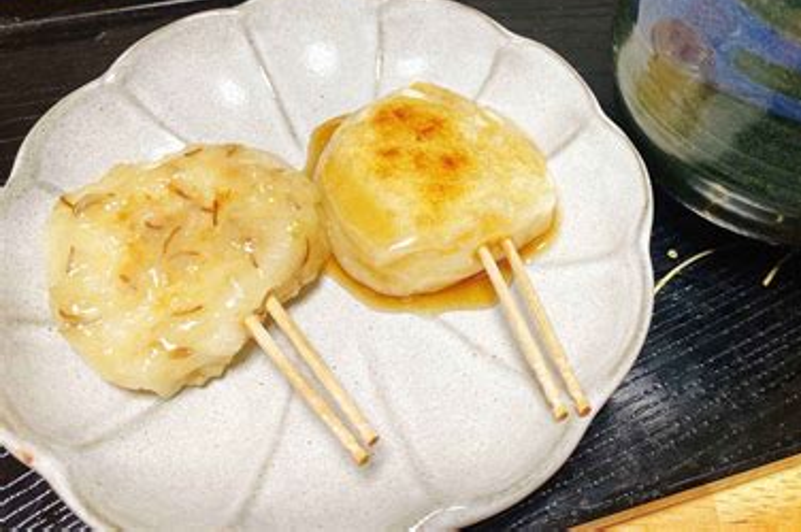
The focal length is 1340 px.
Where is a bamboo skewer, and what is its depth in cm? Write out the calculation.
Location: (546, 328)
Edges: (505, 239), (584, 416)
Size in pixels = sqrt((584 - 505)^2 + (416 - 239)^2) = 194 px
Physical size ≈ 4.2 cm
Distance from the camera = focal length * physical size / size in pixels = 1340 * 4.2 / 194 = 29.0 cm
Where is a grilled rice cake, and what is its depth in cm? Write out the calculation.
Location: (180, 260)
Edges: (60, 328), (314, 186)
Size in pixels = sqrt((314 - 60)^2 + (328 - 186)^2) = 291 px
Physical size ≈ 6.4 cm
Distance from the camera = focal length * physical size / size in pixels = 1340 * 6.4 / 291 = 29.5 cm
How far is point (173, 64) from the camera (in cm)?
33.6
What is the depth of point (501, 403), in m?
0.296
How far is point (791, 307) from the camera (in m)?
0.320
